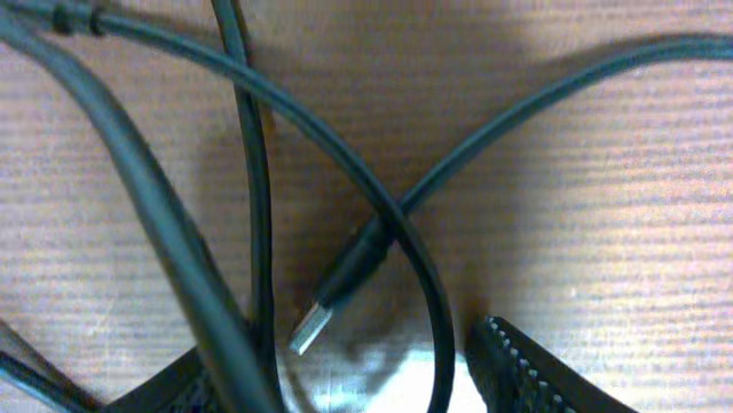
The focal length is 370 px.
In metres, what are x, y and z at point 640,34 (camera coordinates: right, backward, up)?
(0.065, -0.088, 0.041)

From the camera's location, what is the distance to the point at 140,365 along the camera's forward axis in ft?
0.325

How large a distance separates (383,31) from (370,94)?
0.048 feet

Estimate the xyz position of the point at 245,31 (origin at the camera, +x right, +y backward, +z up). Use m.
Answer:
(-0.029, -0.087, 0.041)

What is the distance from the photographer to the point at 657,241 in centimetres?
9.6

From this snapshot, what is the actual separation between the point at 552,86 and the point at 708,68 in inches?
1.51

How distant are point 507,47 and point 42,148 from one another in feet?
0.378

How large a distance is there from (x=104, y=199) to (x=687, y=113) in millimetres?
147

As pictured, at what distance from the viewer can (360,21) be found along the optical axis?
8.7cm

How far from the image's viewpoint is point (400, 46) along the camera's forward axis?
0.088 metres

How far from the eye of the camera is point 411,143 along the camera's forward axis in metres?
0.091

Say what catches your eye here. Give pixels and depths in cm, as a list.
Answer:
- metal USB plug [315, 327]: 9.7 cm

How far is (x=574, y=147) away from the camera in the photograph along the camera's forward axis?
0.302ft

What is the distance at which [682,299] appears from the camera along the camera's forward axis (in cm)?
9.9

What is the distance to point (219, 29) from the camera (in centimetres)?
8.6
